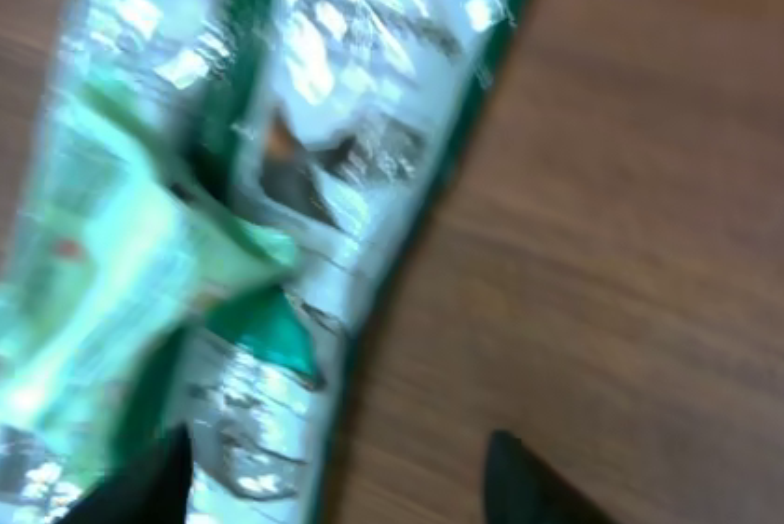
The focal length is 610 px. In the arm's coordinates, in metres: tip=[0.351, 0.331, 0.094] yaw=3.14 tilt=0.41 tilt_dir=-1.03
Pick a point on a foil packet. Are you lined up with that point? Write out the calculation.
Foil packet: pixel (308, 146)
Spot straight below the gripper: (406, 320)
Gap right in the image ~ -0.028 m
Gap up in the image ~ 0.054 m
Image right, in the arm's axes = (cos(yaw), sin(yaw)) = (cos(3.14), sin(3.14)) = (-1.000, 0.002)
Image up, in the arm's axes = (-sin(yaw), cos(yaw)) = (-0.002, -1.000)
Move = gap right * image right + gap up * image up = -0.028 * (-1.000, 0.002) + 0.054 * (-0.002, -1.000) = (0.028, -0.054) m
Target = tip + move = (0.351, 0.331) + (0.028, -0.054) = (0.379, 0.277) m
Length of the move = sqrt(0.028**2 + (-0.054)**2) = 0.061 m
Lined up (within 0.02 m)? 0.061 >= 0.02, so no
